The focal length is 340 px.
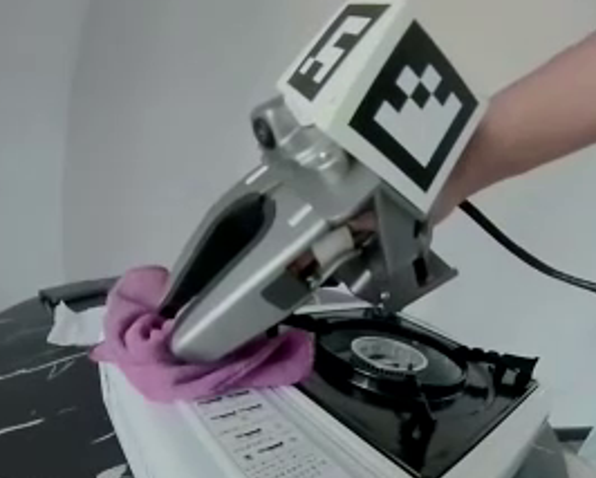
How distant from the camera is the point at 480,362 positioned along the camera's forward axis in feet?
0.845

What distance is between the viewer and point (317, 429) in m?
0.149

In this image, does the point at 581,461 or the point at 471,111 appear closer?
the point at 471,111

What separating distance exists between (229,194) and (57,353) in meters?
0.301

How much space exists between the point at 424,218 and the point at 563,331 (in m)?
1.699

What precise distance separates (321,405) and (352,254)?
87mm

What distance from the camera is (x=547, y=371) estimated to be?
4.329ft

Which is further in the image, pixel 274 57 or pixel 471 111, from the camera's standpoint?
pixel 274 57

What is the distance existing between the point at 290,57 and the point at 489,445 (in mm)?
1072

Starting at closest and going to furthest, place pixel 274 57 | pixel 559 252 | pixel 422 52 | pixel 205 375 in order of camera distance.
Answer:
1. pixel 422 52
2. pixel 205 375
3. pixel 274 57
4. pixel 559 252

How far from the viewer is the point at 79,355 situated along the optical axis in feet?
1.137

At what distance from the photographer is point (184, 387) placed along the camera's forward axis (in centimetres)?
16.3

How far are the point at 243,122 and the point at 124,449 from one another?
0.939 meters

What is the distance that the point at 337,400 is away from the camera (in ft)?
0.597

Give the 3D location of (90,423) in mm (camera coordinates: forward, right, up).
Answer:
(239, -181, -138)

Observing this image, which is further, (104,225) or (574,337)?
(574,337)

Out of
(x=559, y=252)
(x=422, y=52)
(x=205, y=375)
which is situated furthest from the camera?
(x=559, y=252)

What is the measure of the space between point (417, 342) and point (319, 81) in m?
0.251

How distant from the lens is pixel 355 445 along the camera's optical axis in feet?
0.458

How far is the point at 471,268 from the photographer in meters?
1.240

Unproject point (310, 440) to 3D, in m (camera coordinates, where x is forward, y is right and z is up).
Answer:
(0.140, 0.003, -0.094)

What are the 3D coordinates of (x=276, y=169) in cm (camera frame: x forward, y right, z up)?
(20.2, -1.2, 3.9)

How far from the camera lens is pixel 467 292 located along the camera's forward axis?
1.255 m
